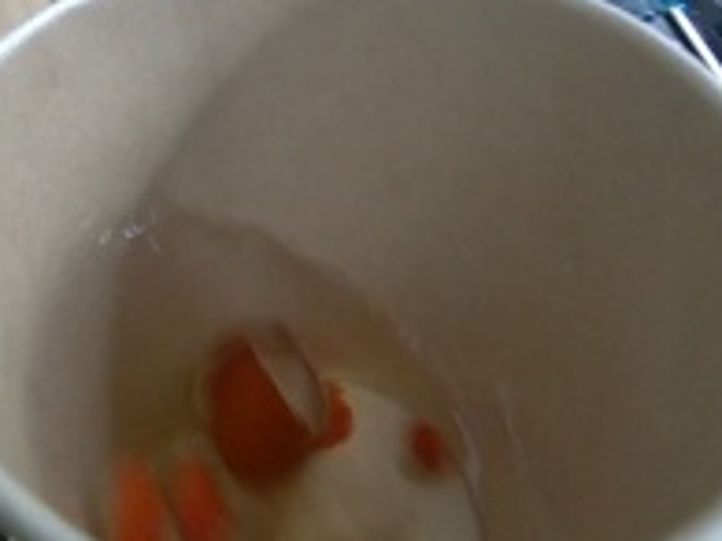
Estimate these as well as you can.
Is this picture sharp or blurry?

Quite blurry

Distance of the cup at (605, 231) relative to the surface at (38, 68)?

~0.069 metres

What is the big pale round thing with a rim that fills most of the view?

It looks like the inside of a cup or similar container.

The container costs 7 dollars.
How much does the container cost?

The container costs 7 dollars.

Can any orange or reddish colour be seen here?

Yes, there is some

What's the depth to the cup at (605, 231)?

~0.102 metres

